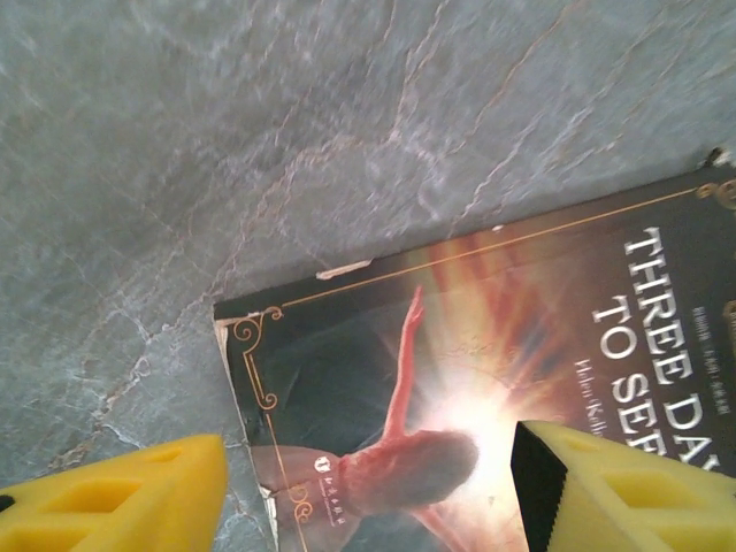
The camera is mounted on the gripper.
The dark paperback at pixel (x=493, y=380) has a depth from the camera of 16.2cm.
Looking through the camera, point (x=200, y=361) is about 16.2cm away.
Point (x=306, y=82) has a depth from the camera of 16.1cm.
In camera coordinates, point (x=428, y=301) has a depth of 15.8cm.
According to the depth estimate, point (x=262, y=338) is 15.3cm from the camera.
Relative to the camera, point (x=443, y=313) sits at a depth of 15.9cm.
